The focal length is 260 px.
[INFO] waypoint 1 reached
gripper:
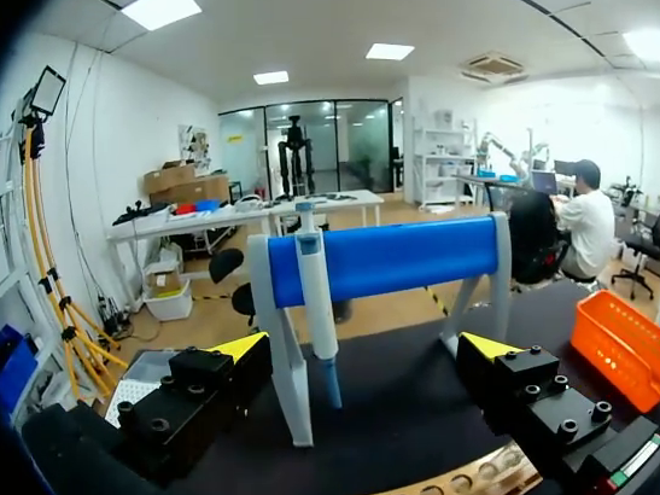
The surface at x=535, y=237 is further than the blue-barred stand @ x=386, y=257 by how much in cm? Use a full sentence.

Seen from the camera, the surface at x=535, y=237 lies further off than the blue-barred stand @ x=386, y=257 by about 80.1 cm.

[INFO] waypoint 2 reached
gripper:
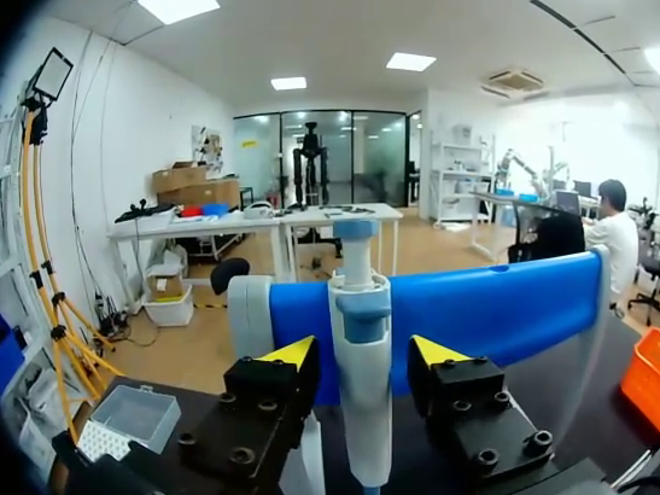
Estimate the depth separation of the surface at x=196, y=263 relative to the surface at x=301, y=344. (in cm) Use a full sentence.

Relative to the surface at x=301, y=344, the surface at x=196, y=263 is further back by 281.3 cm.

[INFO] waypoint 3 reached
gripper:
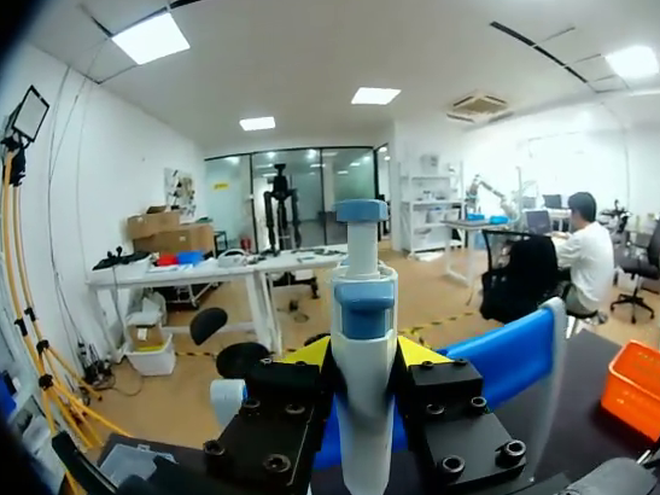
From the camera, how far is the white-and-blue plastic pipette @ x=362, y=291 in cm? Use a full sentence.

Judging by eye, the white-and-blue plastic pipette @ x=362, y=291 is 7.7 cm from the camera.

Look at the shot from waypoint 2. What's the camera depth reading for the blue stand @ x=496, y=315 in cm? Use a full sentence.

The distance between the lens and the blue stand @ x=496, y=315 is 12.2 cm.

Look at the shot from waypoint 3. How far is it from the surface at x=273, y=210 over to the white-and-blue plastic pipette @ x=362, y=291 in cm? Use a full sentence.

The distance separating the surface at x=273, y=210 and the white-and-blue plastic pipette @ x=362, y=291 is roughly 327.4 cm.

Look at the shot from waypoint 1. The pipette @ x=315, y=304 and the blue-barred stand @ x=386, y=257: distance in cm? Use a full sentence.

The Euclidean distance from the pipette @ x=315, y=304 to the blue-barred stand @ x=386, y=257 measures 8.6 cm.

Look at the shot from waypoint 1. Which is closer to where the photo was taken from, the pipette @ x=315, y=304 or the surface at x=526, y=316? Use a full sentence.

Comparing the pipette @ x=315, y=304 with the surface at x=526, y=316, the nearer to the camera is the pipette @ x=315, y=304.

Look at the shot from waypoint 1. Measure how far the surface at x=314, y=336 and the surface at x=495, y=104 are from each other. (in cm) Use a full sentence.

The 3D distance between the surface at x=314, y=336 and the surface at x=495, y=104 comes to 581.3 cm.

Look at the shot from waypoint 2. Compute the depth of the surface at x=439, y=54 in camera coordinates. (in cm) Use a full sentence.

Judging by eye, the surface at x=439, y=54 is 239.5 cm from the camera.

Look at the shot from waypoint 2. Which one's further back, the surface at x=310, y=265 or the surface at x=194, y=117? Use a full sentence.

Out of the surface at x=310, y=265 and the surface at x=194, y=117, the one further from the camera is the surface at x=194, y=117.

